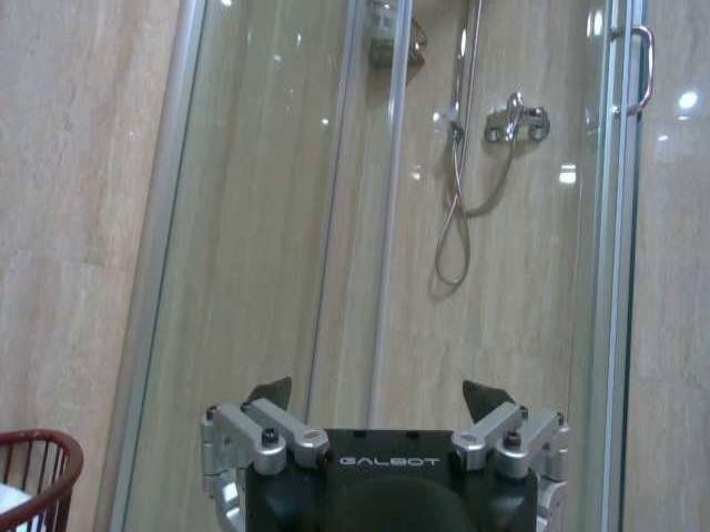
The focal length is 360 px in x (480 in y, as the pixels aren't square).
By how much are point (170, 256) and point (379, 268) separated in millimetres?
433

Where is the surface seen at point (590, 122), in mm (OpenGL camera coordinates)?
(746, 362, -1165)

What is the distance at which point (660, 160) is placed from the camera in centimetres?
107.4

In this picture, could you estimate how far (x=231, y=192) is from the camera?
722 mm

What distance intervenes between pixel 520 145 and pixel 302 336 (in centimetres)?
103.9

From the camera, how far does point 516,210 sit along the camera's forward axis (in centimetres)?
127.0

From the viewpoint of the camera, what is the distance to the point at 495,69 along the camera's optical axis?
52.75 inches

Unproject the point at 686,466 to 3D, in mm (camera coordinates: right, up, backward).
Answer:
(873, -392, -969)

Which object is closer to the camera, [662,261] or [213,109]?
[213,109]

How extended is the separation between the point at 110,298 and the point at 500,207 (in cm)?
116.9

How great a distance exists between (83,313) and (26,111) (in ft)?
0.806

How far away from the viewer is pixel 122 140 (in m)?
0.654

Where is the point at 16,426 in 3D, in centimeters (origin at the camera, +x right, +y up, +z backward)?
(-51.8, -17.5, -54.1)

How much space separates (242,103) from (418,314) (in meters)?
0.855

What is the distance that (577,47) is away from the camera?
122.1 cm

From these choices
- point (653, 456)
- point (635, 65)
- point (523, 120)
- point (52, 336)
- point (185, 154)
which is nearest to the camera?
point (52, 336)

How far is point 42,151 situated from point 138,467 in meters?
0.443

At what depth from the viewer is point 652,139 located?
1.075 metres

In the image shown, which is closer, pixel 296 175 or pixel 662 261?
pixel 296 175

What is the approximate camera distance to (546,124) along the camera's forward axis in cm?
124.3

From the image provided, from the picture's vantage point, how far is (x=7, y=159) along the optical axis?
0.523 meters

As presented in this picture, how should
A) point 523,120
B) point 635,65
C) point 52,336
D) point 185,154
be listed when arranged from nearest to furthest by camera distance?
point 52,336
point 185,154
point 635,65
point 523,120

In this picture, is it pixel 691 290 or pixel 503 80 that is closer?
pixel 691 290
